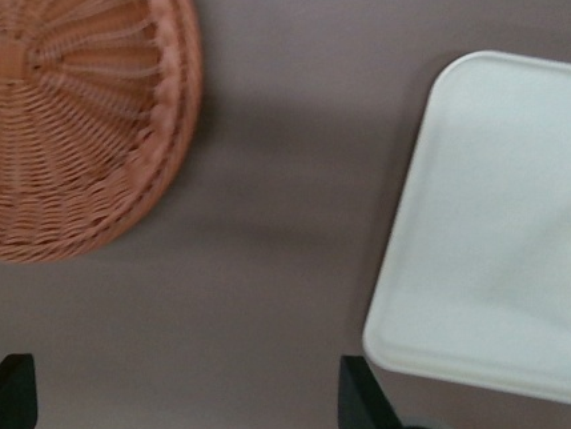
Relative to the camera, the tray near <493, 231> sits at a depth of 0.40 metres.
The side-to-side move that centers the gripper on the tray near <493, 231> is 0.22 metres right.
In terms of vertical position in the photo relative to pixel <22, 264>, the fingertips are further down.
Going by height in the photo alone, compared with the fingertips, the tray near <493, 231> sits higher.
